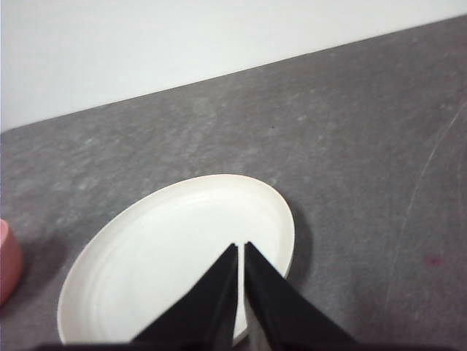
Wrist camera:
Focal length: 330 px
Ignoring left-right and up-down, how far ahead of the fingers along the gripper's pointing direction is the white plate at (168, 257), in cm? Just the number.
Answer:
14.8
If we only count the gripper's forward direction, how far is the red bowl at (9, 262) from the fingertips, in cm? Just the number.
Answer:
15.6
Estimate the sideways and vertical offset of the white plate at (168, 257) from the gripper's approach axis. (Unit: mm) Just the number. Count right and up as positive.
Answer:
(-65, -106)
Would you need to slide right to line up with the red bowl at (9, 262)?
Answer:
No
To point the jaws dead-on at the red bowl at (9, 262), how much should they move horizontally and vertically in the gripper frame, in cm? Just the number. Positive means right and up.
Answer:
(-21.7, -11.8)
